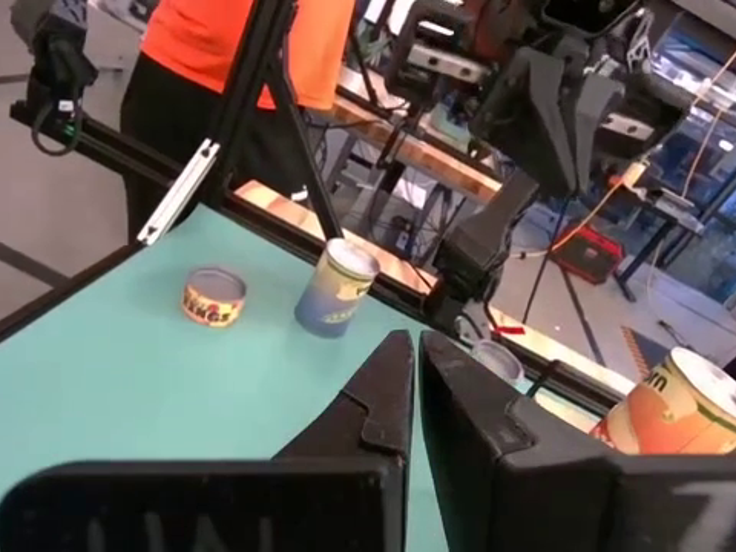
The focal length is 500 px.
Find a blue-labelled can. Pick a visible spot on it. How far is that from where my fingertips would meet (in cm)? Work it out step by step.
Where the fingertips would meet: pixel (426, 359), depth ≈ 10.9 cm
Blue-labelled can: pixel (347, 267), depth ≈ 55.2 cm
Ahead = object depth − fingertip depth = 55.2 − 10.9 = 44.3 cm
Right of the fingertips ≈ -4.4 cm
Down from the fingertips ≈ -2.6 cm
Total distance = √(ahead² + right² + down²) = √(44.3² + (-4.4)² + (-2.6)²) = 44.6 cm
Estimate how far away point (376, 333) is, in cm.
64.2
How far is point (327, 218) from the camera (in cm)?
65.3
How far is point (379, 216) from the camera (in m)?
2.815
